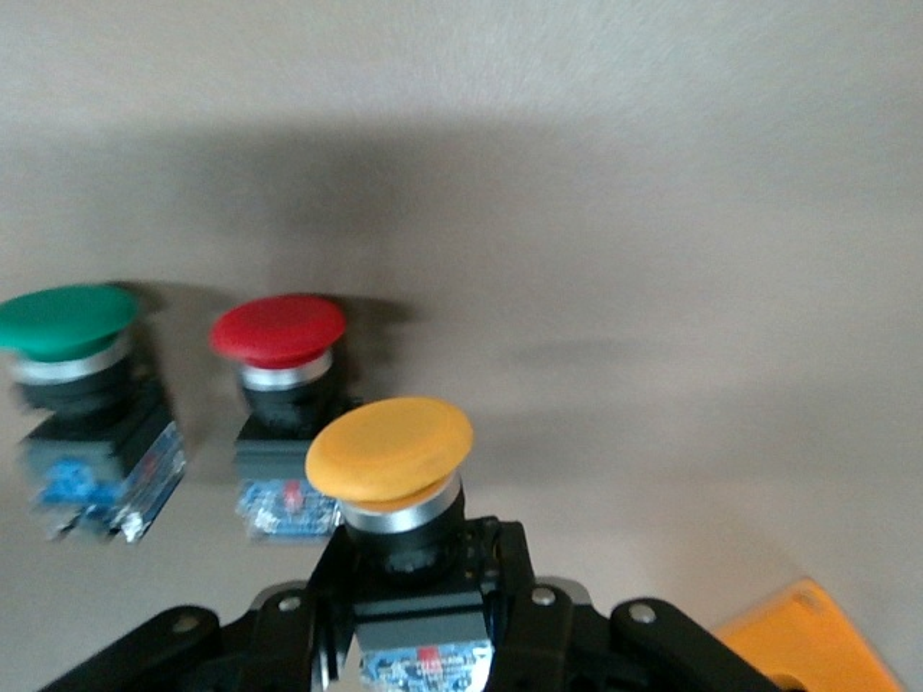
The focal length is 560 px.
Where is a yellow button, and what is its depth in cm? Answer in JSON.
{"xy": [382, 453], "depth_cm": 12.5}
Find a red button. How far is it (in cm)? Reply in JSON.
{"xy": [277, 332], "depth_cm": 16.7}
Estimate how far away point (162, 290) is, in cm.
18.5
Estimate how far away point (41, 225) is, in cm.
17.6
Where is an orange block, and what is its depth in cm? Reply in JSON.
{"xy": [796, 637], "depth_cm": 21.7}
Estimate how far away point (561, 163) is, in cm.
16.9
